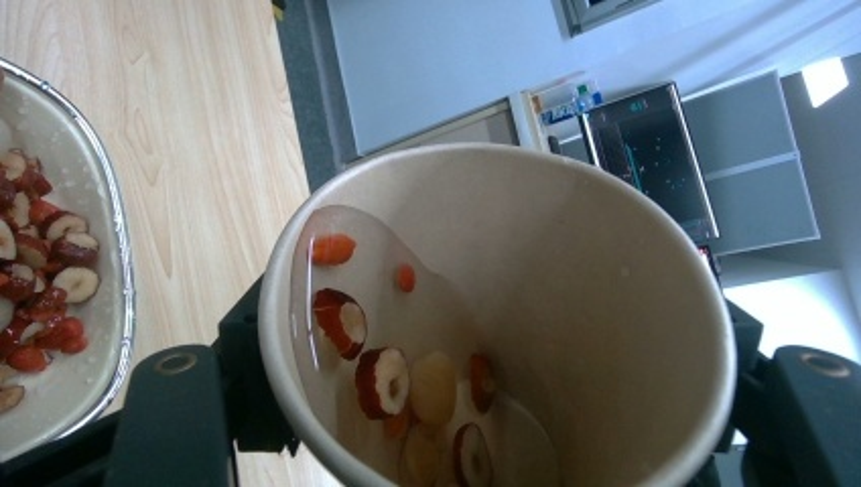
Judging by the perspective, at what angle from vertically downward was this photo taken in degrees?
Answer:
66°
